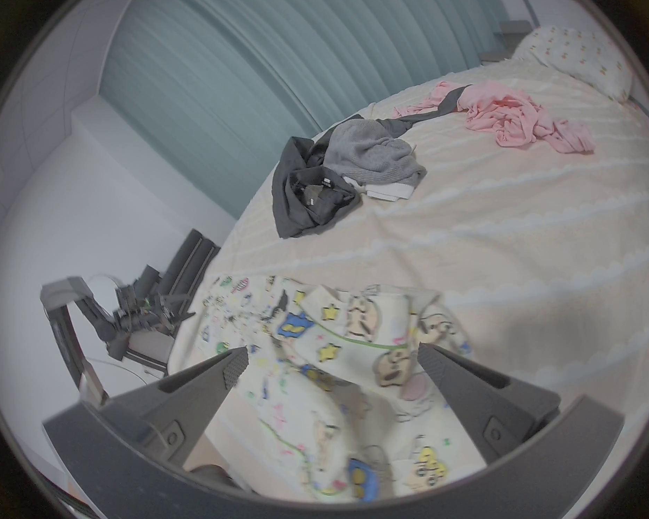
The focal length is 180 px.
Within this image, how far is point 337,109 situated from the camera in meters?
1.08

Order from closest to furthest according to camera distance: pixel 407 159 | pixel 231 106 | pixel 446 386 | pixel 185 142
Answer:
pixel 446 386
pixel 407 159
pixel 231 106
pixel 185 142

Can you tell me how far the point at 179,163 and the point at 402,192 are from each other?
8.120ft

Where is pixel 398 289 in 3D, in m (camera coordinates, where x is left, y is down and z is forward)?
(-0.076, 0.031, 0.177)

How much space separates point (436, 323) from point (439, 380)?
74 millimetres

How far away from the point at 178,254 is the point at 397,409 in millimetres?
2324

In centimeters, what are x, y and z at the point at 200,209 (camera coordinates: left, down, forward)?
(156.9, -62.7, 197.0)

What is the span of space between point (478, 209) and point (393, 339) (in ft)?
0.60

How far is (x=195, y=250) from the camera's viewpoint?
6.118 ft

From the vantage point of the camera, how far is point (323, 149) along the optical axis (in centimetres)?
41.5

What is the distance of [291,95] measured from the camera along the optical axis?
3.399ft

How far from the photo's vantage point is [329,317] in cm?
19.7

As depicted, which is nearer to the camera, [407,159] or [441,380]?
[441,380]

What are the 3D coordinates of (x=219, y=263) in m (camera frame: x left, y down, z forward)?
(0.436, 0.016, 0.692)

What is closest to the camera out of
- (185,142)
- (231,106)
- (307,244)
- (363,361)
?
(363,361)

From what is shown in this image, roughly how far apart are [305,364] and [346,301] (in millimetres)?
85

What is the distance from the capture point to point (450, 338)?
12.0 centimetres

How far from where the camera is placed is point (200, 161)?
1.60 meters

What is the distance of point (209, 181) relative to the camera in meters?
1.83

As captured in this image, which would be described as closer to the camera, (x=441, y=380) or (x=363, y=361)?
(x=441, y=380)

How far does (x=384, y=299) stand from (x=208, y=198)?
8.544 ft

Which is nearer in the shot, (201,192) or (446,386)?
(446,386)

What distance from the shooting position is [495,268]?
13.3 cm
